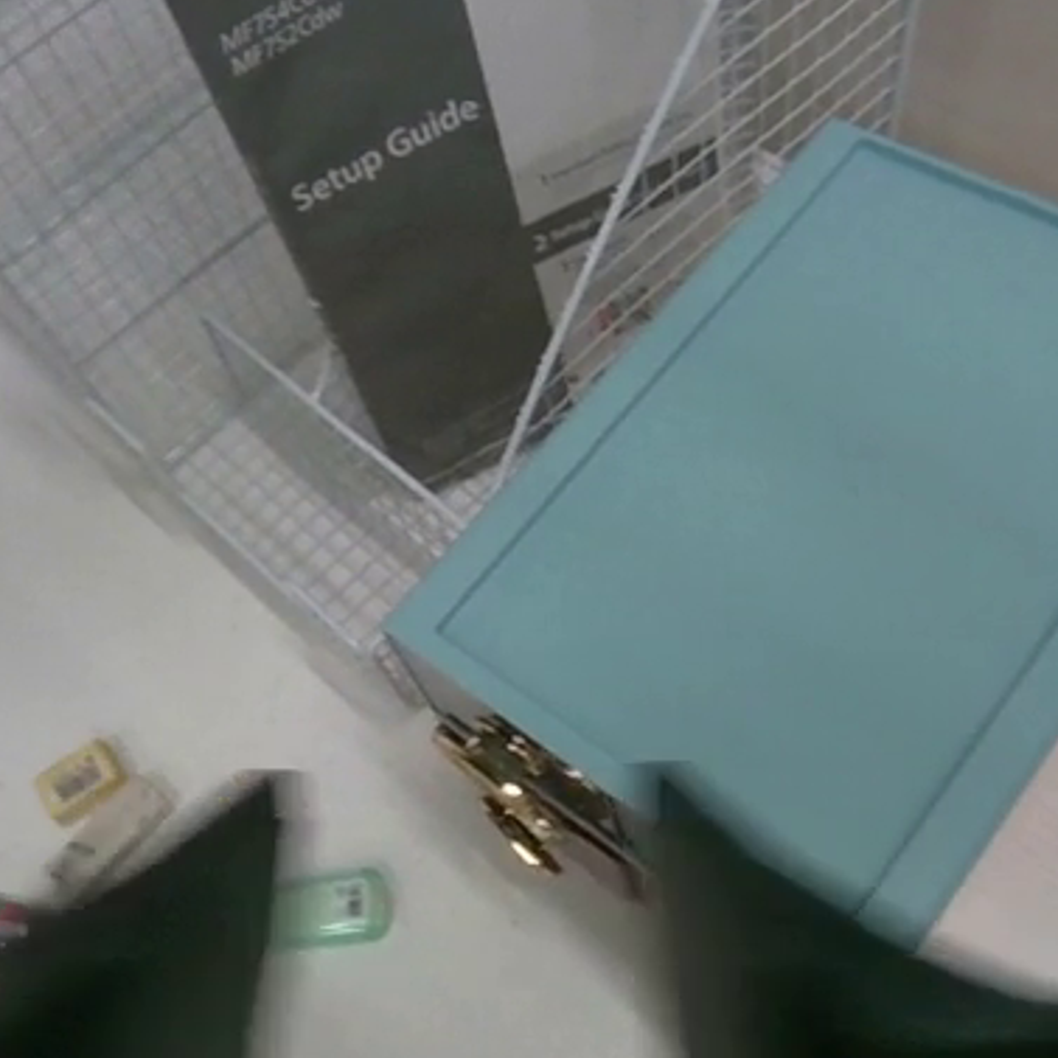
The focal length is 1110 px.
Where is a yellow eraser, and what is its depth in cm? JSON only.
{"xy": [91, 773], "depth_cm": 46.4}
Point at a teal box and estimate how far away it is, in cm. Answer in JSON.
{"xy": [832, 554], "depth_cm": 30.3}
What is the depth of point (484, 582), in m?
0.317
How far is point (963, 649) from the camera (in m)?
0.285
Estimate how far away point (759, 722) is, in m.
0.287
